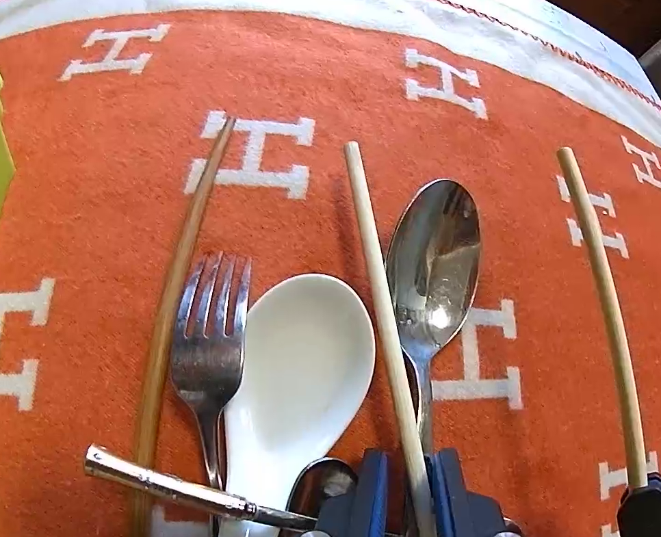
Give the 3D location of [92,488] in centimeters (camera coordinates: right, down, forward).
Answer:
(-7.7, 6.1, 10.1)

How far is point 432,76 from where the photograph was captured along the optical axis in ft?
0.690

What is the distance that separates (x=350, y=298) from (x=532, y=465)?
3.68 inches

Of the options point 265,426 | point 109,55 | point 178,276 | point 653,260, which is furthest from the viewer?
point 653,260

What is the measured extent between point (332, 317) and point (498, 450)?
77mm

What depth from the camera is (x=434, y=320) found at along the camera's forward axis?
5.42 inches

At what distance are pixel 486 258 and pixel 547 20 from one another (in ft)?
1.039

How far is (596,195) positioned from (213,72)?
0.213 meters

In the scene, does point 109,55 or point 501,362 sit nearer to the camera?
point 501,362

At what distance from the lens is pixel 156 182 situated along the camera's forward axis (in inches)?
5.86

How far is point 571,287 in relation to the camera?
17.1cm

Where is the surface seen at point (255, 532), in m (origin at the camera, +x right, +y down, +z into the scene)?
(-0.024, 0.072, 0.100)

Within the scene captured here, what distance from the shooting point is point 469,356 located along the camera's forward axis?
0.145 meters

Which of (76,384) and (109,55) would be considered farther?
(109,55)

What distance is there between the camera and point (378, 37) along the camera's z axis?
0.712 feet

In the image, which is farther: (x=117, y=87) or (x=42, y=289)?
(x=117, y=87)

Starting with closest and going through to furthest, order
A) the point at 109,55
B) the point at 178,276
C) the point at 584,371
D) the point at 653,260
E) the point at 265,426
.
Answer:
the point at 265,426 → the point at 178,276 → the point at 584,371 → the point at 109,55 → the point at 653,260

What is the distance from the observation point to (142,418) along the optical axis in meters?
0.114

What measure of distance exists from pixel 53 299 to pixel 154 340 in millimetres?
44

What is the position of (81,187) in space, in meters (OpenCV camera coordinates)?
(-0.097, -0.036, 0.142)

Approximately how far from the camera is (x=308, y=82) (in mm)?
187

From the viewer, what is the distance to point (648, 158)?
25.1cm

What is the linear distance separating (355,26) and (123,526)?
0.841 ft
